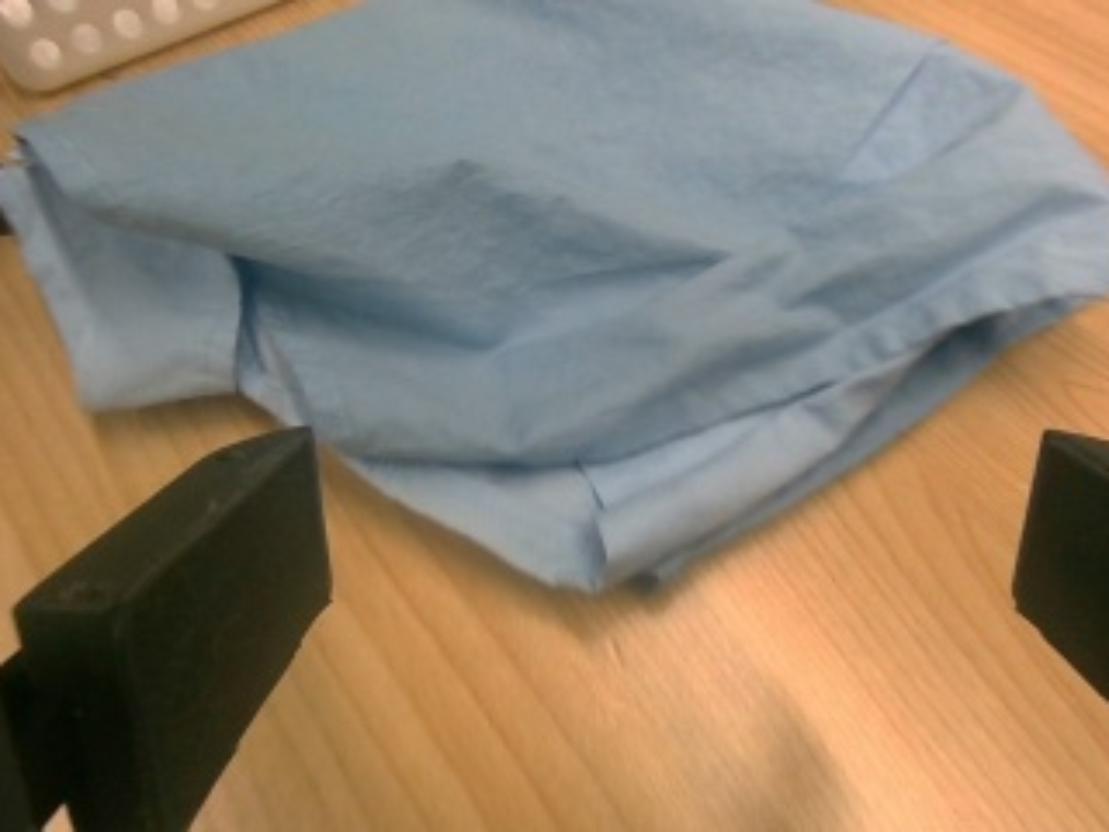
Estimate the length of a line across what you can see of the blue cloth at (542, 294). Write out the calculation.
Real span ~ 24.8 cm
Edges: (46, 294), (1107, 294)
Span in pixels = 1107 - 46 = 1061 px
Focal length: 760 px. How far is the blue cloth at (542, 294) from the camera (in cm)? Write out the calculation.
Depth = focal length * real span / span in pixels = 760 * 24.8 / 1061 = 17.8 cm
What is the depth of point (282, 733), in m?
0.150
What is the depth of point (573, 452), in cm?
16.6
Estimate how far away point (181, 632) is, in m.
0.063
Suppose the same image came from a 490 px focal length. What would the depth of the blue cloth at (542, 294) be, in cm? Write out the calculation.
Depth = focal length * real span / span in pixels = 490 * 24.8 / 1061 = 11.5 cm
